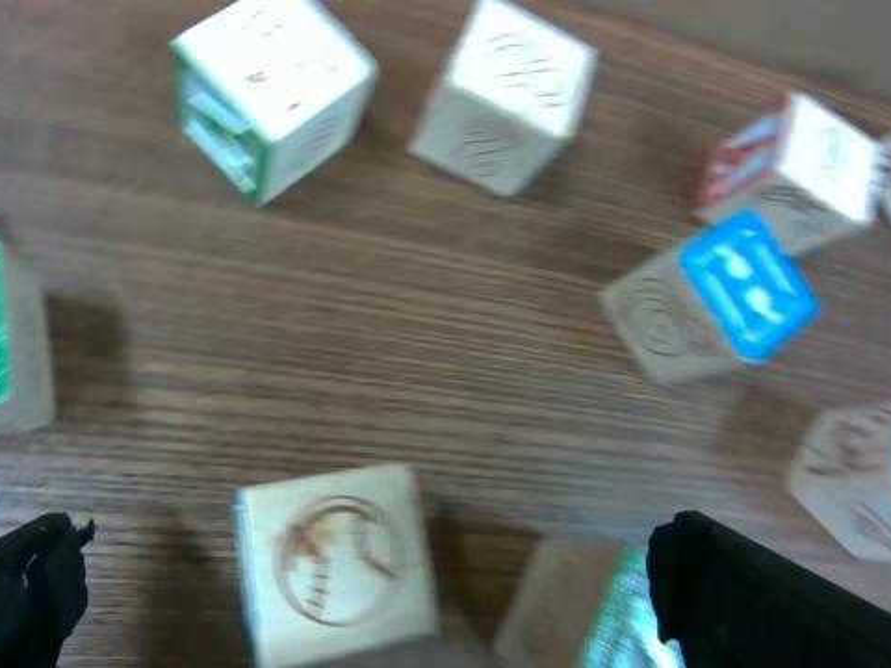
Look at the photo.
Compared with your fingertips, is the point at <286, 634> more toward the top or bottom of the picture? bottom
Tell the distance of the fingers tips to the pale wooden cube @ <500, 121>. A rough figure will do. 4 inches
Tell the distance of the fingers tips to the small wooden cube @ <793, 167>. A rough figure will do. 6 inches
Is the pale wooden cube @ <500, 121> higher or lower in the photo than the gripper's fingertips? higher
